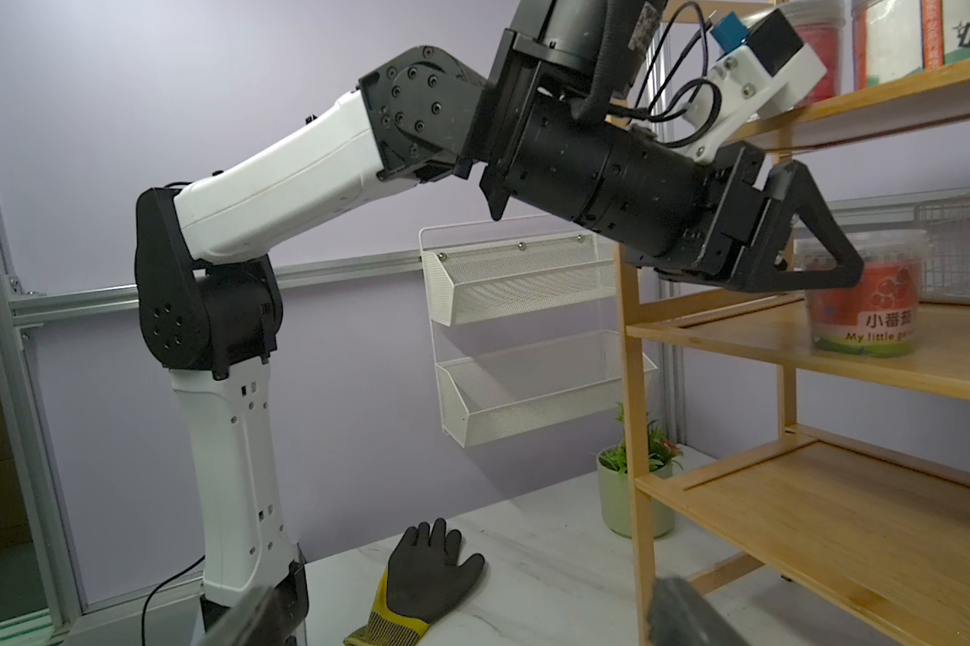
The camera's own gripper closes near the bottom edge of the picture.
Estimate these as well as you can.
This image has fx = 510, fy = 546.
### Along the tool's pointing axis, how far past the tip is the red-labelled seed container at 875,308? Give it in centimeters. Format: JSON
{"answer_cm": 22.2}

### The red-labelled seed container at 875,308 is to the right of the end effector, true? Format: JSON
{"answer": true}

